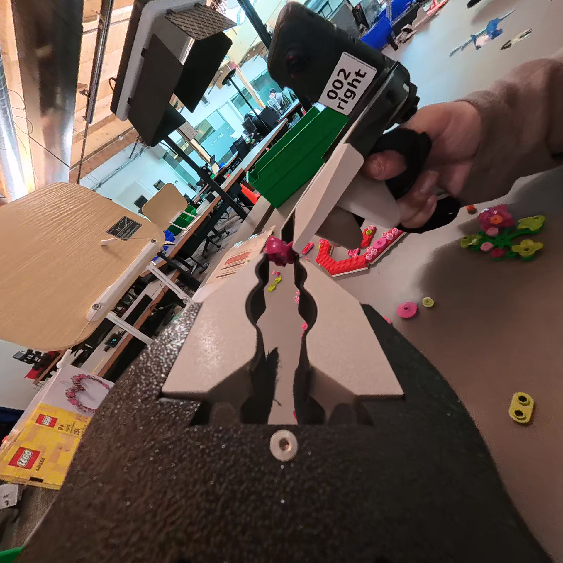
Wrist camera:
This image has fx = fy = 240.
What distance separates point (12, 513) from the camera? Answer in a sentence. Its depth is about 106.4 inches.
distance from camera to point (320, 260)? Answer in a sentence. The depth is 12.8 inches.
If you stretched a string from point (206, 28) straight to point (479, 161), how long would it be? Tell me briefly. Around 22.6 inches, point to point.
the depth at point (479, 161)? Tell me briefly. About 6.6 inches from the camera.
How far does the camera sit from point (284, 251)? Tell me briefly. About 5.2 inches.
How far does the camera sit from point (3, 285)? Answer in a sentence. Its depth is about 13.6 inches.
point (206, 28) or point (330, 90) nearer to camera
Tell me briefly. Point (330, 90), it seems.
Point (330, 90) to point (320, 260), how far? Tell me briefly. About 7.3 inches.
